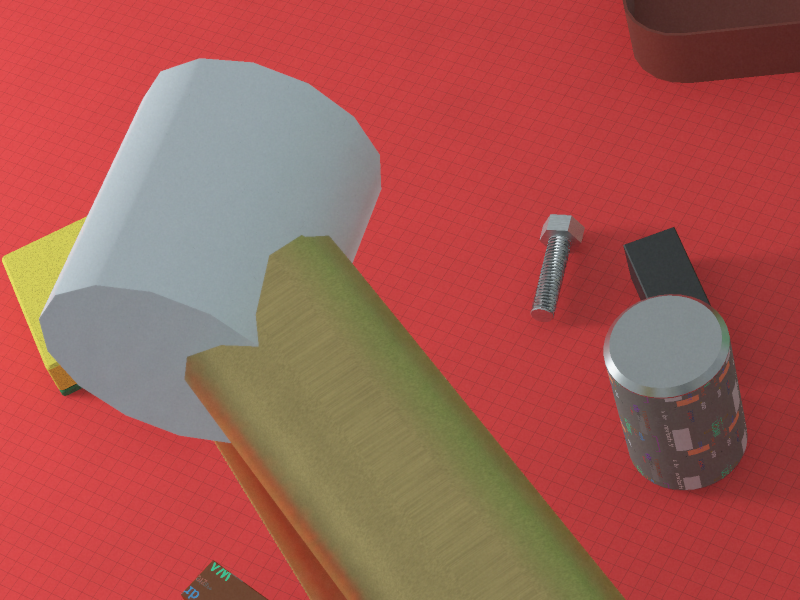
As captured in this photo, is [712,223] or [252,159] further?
[712,223]

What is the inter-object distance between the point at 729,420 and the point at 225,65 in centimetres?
52.0

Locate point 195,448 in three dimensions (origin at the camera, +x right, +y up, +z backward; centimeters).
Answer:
(-13.4, -9.8, -148.9)

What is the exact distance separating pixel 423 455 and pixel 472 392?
24.49 inches

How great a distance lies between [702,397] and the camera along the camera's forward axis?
131.0 centimetres

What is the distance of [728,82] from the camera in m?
1.575

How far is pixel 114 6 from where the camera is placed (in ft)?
5.780

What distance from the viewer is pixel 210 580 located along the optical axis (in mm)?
1316

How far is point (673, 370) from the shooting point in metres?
1.307

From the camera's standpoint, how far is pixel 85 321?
90.4cm

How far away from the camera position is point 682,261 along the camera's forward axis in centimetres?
144.4

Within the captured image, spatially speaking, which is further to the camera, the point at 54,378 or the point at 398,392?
the point at 54,378

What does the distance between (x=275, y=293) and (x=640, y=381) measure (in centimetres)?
46.5

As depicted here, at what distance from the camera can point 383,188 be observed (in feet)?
5.209

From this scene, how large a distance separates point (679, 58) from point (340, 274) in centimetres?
71.6

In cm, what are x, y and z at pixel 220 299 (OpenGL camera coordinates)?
(-6.9, 0.0, -87.4)

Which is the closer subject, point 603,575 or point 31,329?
point 603,575
